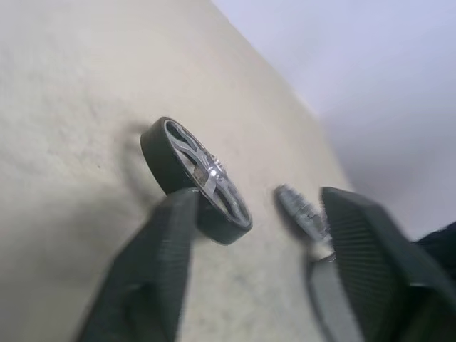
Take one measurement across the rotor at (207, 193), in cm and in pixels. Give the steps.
Actual size: about 7.4 cm
Edge pixels: (148, 130), (244, 233)
Apparent size = sqrt((244 - 148)^2 + (233 - 130)^2) = 141 px
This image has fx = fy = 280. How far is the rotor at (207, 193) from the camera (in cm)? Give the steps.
Depth = focal length * actual size / apparent size = 280 * 7.4 / 141 = 14.7 cm
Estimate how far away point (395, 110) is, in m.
0.820
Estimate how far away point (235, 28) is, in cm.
57.2
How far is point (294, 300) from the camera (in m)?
0.192
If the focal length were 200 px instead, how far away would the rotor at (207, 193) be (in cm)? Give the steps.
Depth = focal length * actual size / apparent size = 200 * 7.4 / 141 = 10.5 cm
